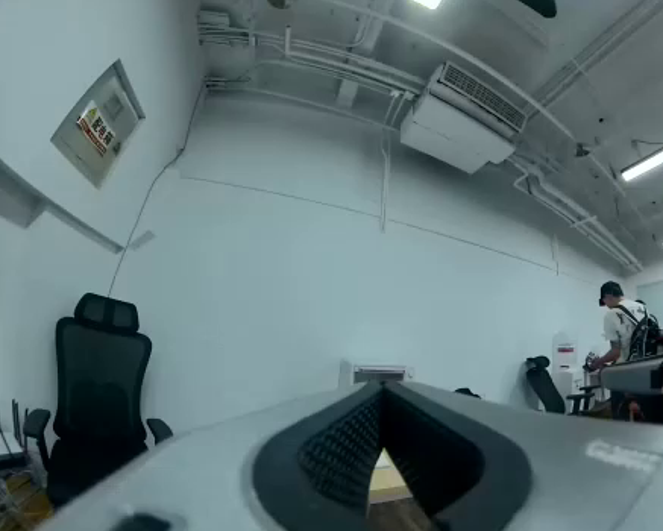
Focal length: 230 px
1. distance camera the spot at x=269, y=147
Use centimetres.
~177.5 centimetres
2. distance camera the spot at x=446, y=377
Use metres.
~1.538 metres
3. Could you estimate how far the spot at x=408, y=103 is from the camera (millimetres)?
~1788 millimetres
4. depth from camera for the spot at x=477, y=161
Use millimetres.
~1762 millimetres
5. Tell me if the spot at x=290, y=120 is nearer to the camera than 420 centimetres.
yes
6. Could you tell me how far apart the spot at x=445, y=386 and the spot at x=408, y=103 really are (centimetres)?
~249.7 centimetres
